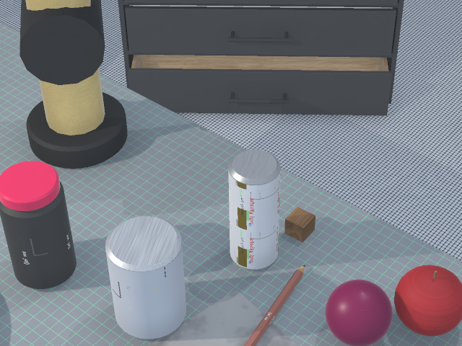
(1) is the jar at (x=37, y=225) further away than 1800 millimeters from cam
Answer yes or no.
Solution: No.
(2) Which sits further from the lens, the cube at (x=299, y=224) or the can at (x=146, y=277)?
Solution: The cube.
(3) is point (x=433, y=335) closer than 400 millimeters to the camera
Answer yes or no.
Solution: No.
